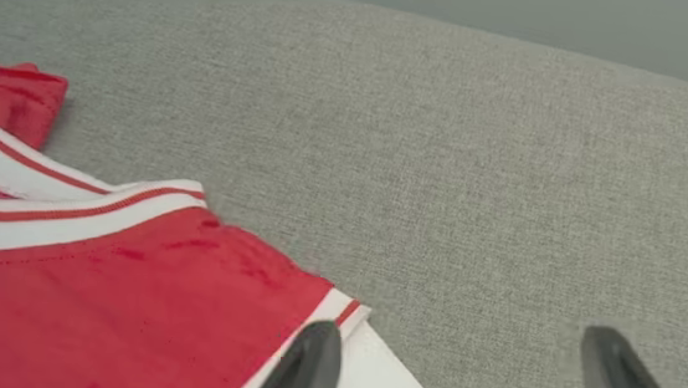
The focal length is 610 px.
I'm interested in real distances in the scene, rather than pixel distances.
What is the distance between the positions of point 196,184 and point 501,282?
0.400 ft

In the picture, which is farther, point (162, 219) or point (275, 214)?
point (275, 214)

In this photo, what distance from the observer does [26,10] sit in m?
0.333

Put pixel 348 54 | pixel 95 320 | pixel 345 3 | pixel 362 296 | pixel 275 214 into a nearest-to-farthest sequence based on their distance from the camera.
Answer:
pixel 95 320 < pixel 362 296 < pixel 275 214 < pixel 348 54 < pixel 345 3

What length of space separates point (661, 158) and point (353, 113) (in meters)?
0.150

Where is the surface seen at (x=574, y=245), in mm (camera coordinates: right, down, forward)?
(95, 21, 243)

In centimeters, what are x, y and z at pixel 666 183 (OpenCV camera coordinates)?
(15.1, -0.6, 27.1)

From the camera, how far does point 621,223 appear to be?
253mm

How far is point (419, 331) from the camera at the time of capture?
0.706ft

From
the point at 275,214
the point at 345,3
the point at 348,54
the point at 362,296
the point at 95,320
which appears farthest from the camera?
the point at 345,3

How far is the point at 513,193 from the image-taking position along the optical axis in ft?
0.859

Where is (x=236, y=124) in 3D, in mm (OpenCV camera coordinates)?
(-45, -29, 282)

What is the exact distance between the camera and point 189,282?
0.211 m

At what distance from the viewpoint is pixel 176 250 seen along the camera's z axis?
0.720 feet

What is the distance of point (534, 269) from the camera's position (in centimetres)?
23.5

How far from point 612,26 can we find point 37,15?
0.409 m

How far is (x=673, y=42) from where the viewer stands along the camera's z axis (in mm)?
489

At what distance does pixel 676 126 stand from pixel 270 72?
0.207m

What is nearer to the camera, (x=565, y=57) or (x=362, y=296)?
(x=362, y=296)

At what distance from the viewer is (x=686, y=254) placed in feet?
0.799

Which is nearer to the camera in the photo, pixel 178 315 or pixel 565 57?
pixel 178 315

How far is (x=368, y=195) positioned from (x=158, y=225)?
0.082 meters

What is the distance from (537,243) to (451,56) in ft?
0.428
